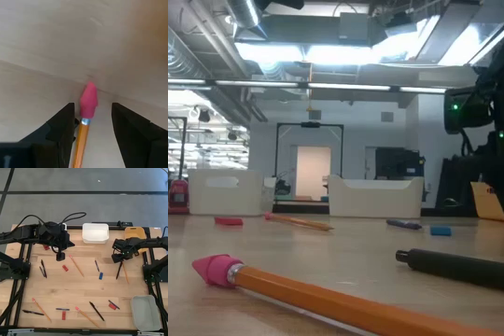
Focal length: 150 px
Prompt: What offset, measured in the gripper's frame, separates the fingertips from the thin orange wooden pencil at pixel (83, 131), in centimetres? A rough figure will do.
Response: left 1 cm, down 2 cm and back 0 cm

